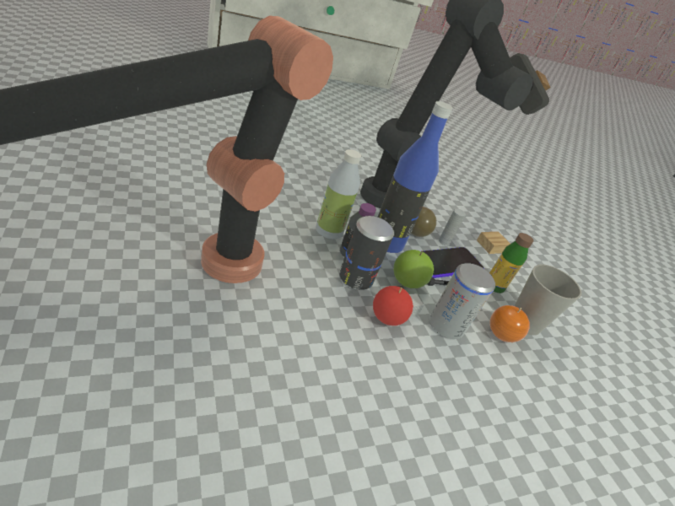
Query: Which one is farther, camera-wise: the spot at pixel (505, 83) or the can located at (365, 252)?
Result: The spot at pixel (505, 83)
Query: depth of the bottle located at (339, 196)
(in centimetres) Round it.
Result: 83cm
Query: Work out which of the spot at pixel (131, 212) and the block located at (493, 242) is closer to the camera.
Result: The spot at pixel (131, 212)
